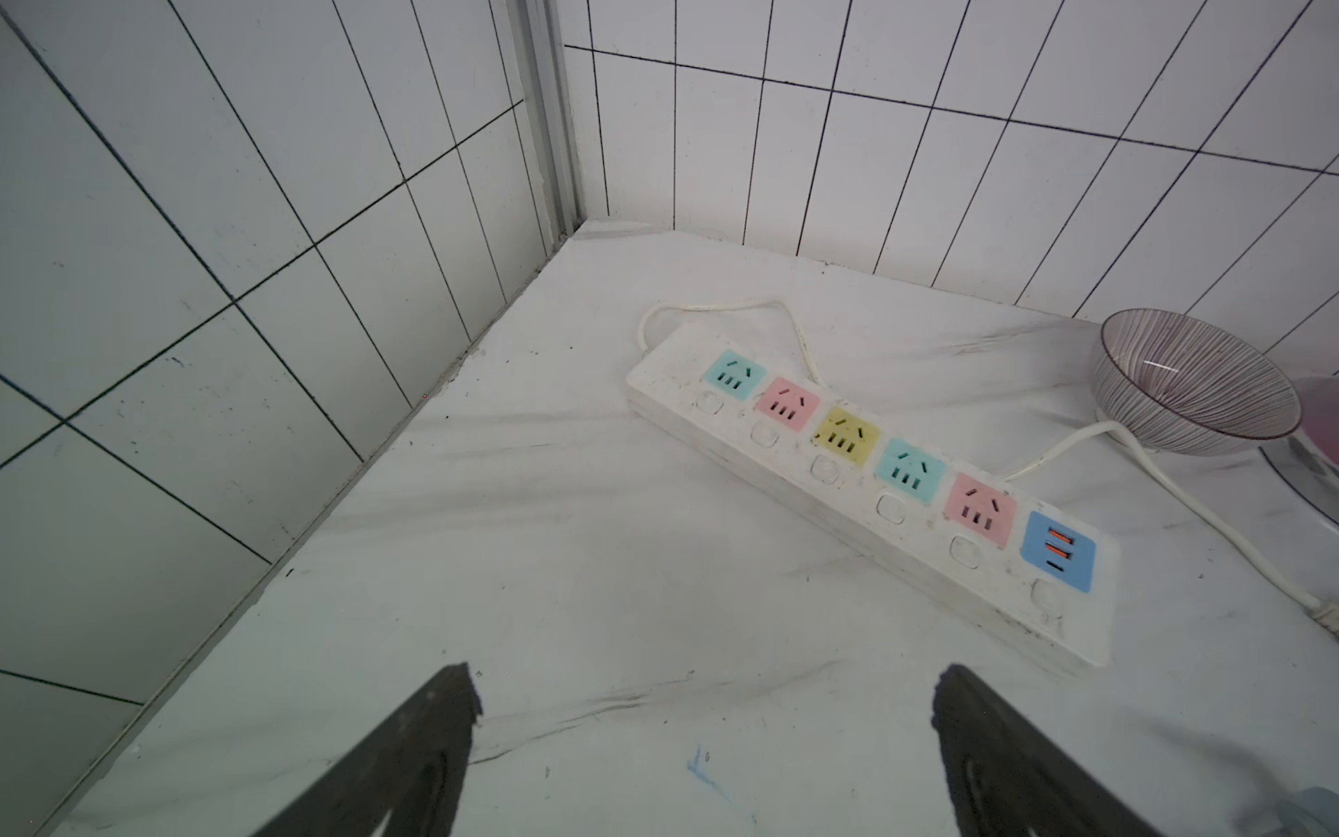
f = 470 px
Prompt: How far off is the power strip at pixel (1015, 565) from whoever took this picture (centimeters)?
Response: 24.9 centimeters

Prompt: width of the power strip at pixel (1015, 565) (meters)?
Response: 0.077 meters

